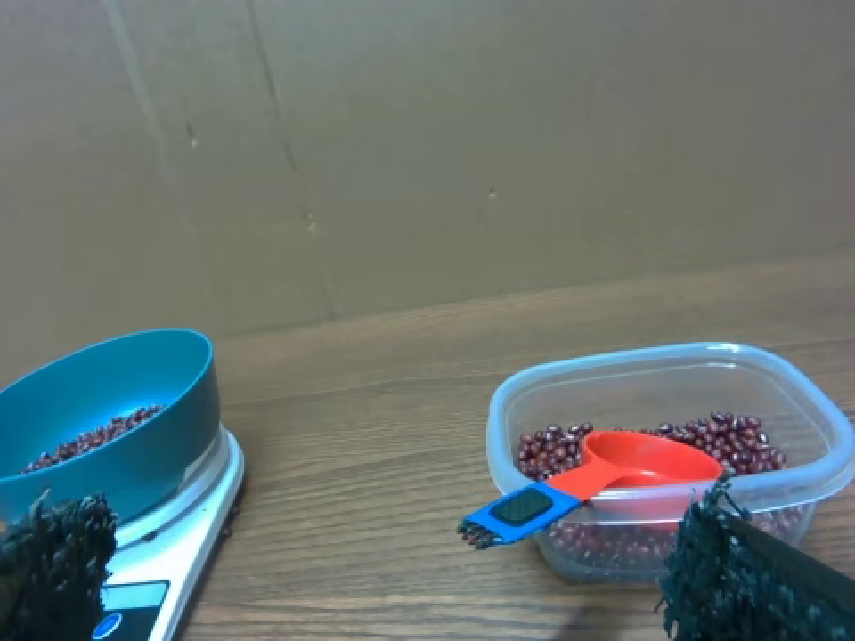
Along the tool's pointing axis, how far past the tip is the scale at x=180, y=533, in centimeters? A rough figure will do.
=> 19 cm
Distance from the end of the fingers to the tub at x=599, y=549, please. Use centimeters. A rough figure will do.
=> 21 cm
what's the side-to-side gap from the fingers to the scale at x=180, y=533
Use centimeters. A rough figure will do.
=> left 13 cm
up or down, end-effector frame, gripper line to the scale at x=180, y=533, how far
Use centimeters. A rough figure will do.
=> down 20 cm
